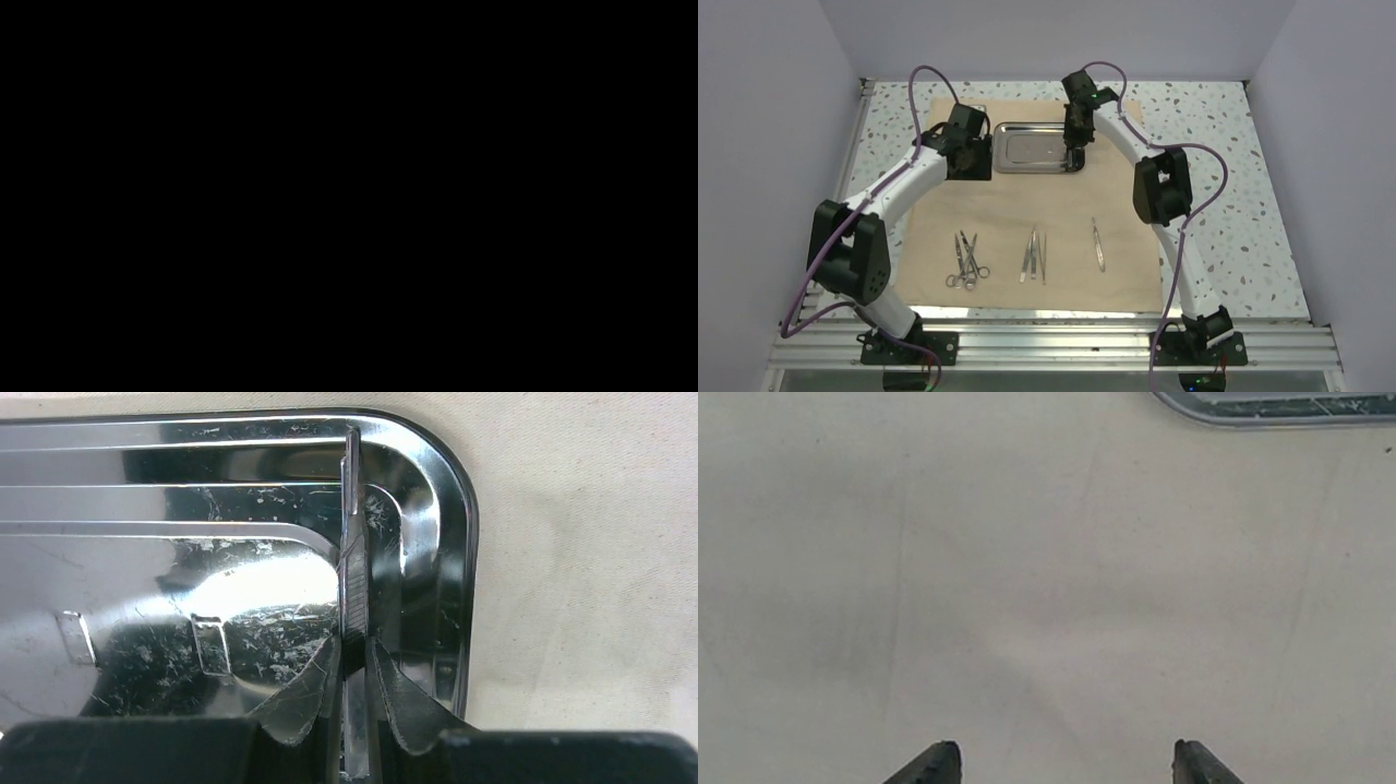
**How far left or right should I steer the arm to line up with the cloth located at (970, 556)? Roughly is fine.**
Left: 4 cm.

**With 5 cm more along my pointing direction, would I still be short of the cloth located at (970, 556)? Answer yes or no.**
Yes.

